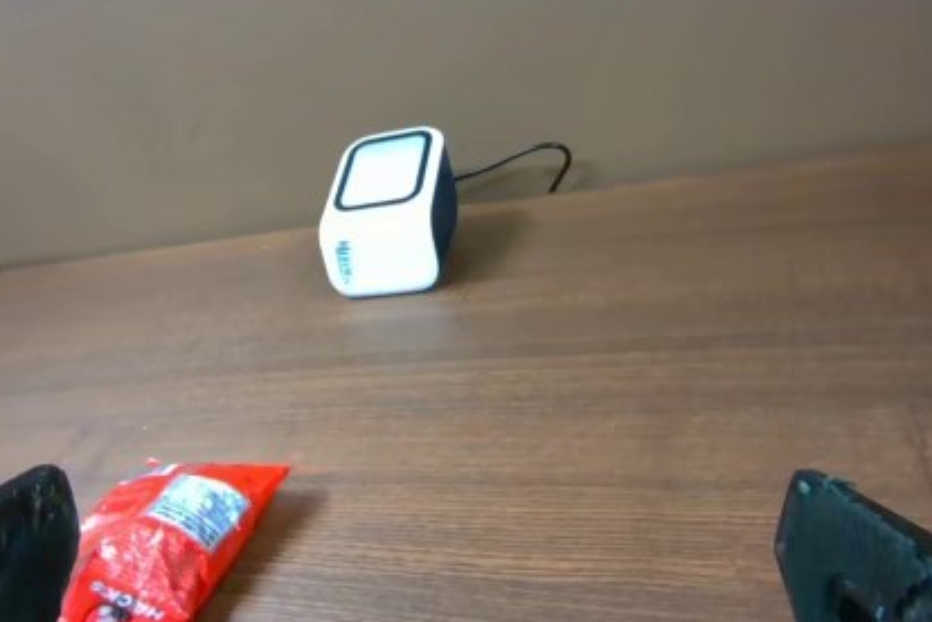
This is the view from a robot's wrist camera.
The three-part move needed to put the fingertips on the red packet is 11.8 centimeters left, 18.4 centimeters down and 16.9 centimeters forward.
